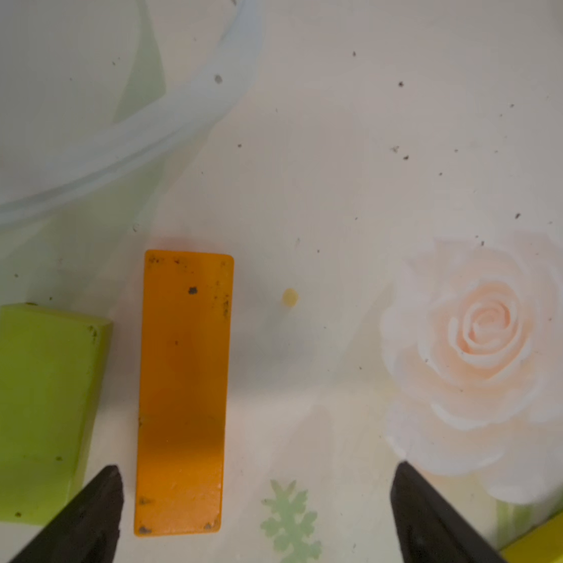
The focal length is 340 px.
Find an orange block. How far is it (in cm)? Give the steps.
Position in the image: (186, 333)
Edges: (178, 534), (189, 252)
Size in pixels = √((189 − 178)² + (534 − 252)²) = 282 px
True size ≈ 8.8 cm
Depth = focal length × true size / size in pixels = 340 × 8.8 / 282 = 10.6 cm
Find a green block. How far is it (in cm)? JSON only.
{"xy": [47, 359], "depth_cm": 10.7}
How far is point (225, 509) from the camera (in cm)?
13.0
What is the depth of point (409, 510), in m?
0.090
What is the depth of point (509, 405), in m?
0.153
